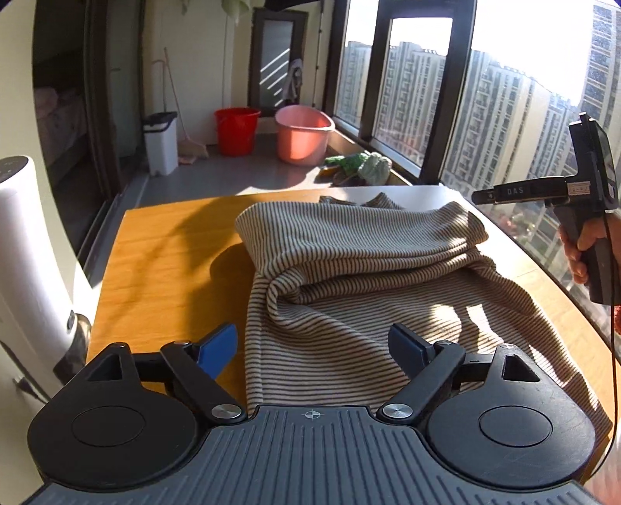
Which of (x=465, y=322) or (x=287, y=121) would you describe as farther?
(x=287, y=121)

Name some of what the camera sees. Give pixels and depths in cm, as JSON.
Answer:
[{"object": "striped garment", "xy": [349, 279], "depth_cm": 26.0}]

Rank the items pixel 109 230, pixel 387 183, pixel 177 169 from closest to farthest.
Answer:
pixel 109 230 → pixel 387 183 → pixel 177 169

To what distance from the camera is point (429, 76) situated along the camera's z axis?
1.207 m

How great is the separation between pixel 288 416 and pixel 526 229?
4.004 ft

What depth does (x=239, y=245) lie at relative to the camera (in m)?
0.329

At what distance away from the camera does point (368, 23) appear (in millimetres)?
1525

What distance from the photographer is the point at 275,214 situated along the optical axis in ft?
0.896

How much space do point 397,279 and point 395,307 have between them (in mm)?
30

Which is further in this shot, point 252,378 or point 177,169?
point 177,169

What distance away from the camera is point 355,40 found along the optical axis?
174.9cm

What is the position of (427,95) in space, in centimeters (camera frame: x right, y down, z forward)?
(60.4, -83.9, 126.4)

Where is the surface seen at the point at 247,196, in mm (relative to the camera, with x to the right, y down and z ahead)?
(-97, -89, 422)

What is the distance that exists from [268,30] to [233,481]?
2503 mm

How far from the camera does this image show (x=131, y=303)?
0.241 metres

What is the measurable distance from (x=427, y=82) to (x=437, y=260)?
55.30 inches

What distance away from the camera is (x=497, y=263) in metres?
0.360

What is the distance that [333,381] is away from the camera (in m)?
0.193
